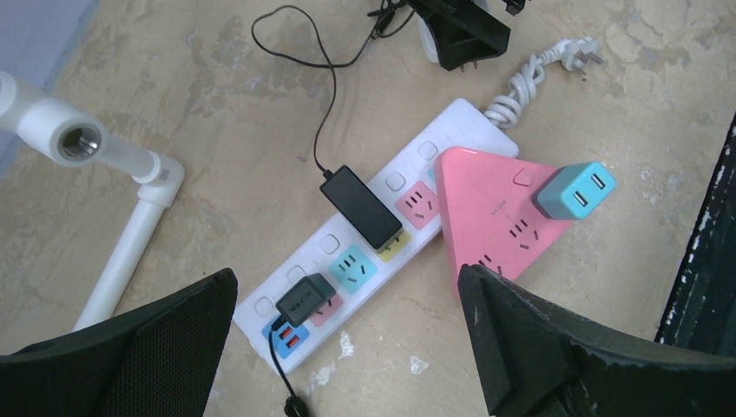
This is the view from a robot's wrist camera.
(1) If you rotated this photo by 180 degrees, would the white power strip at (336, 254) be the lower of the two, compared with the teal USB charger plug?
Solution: no
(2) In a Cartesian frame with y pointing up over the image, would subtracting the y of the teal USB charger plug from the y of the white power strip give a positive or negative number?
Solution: negative
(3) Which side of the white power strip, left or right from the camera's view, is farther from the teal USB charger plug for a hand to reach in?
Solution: left
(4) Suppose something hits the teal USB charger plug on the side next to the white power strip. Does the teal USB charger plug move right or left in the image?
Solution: right
